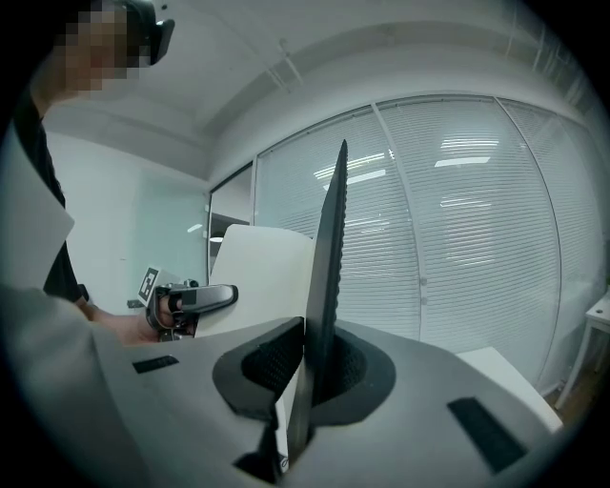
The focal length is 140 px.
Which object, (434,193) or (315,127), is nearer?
(434,193)

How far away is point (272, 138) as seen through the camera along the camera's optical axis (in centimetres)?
119.5

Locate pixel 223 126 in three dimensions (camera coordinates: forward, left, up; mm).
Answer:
(1681, 1283, 1809)

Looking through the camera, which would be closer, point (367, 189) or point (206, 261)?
point (367, 189)

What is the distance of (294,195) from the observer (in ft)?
3.522

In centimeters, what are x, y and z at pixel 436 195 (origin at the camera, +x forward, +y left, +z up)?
(62.5, -72.7, 26.5)

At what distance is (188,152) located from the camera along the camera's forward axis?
1.481 meters

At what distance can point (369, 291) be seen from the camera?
751 millimetres

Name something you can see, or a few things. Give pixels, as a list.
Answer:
- white page (258, 272)

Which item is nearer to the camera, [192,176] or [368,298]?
[368,298]

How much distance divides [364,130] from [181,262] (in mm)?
2216

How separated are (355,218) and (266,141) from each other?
1165 millimetres

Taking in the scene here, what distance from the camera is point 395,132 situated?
2.471 ft

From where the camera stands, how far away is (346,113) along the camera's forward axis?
0.898m

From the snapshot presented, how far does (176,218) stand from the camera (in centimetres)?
135.7

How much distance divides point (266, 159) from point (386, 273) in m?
1.411

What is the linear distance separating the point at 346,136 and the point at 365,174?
383mm

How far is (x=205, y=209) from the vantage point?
165.0cm
